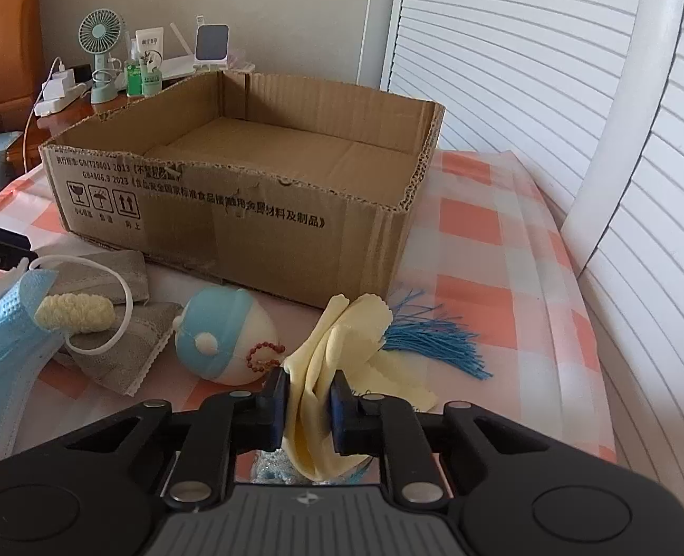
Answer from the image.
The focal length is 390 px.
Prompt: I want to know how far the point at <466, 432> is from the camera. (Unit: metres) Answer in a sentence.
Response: In camera coordinates, the point at <466, 432> has a depth of 0.075 meters.

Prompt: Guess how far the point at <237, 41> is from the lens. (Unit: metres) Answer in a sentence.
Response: The distance from the camera to the point at <237, 41> is 0.839 meters.

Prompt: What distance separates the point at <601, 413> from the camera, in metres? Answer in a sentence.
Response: The range from the camera to the point at <601, 413> is 0.192 meters.

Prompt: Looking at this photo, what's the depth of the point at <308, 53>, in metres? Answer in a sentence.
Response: The depth of the point at <308, 53> is 0.899 meters.

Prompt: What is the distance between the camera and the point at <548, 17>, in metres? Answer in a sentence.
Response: The distance between the camera and the point at <548, 17> comes out to 0.364 meters.

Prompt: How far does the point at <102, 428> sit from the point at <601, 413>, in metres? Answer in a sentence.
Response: The direct distance between the point at <601, 413> and the point at <102, 428> works out to 0.250 meters.

